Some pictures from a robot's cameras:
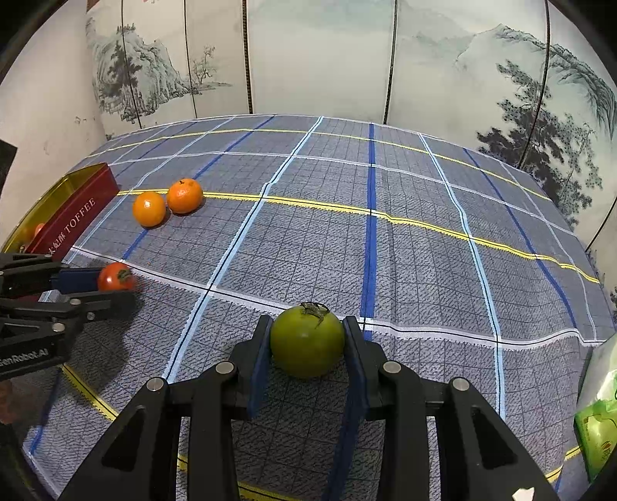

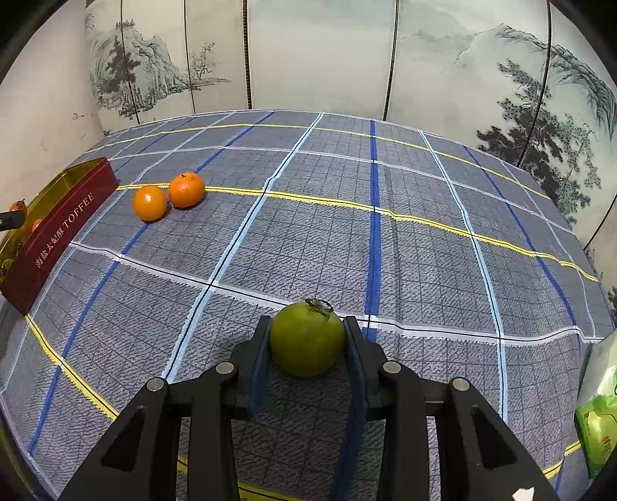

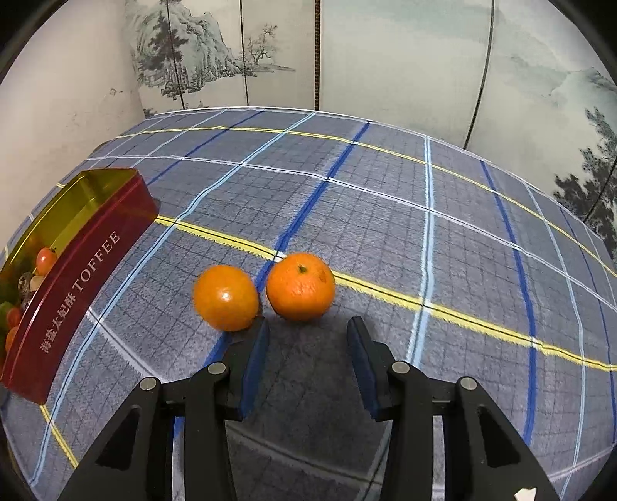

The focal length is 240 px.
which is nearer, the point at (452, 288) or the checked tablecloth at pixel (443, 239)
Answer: The point at (452, 288) is closest.
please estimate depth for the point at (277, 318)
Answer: Close to 13.4 centimetres.
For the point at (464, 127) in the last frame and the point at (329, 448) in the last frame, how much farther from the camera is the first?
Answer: Approximately 41.3 centimetres.
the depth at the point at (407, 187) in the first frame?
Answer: Around 24.1 centimetres.
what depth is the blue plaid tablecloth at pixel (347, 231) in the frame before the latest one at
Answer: Looks like 18.4 centimetres.
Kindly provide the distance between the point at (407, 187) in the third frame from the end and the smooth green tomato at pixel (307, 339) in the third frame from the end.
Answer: 21.8 centimetres
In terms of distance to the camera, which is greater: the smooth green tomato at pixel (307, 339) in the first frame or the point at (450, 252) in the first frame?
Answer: I think the point at (450, 252) in the first frame.
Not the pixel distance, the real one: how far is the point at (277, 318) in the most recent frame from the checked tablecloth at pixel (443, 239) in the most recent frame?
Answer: About 14.7 centimetres apart.
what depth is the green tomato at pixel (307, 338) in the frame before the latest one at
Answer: It's roughly 9.5 centimetres from the lens.
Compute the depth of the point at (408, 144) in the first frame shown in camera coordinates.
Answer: About 34.5 centimetres from the camera.
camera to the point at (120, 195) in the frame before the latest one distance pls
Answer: I'd estimate 23.2 centimetres.
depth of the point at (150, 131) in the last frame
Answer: About 39.1 centimetres from the camera.
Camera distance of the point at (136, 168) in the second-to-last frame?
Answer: The depth is 28.3 centimetres.
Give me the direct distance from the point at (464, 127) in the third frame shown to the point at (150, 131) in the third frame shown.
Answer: 83.1 centimetres
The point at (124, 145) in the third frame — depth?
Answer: Around 36.5 centimetres.
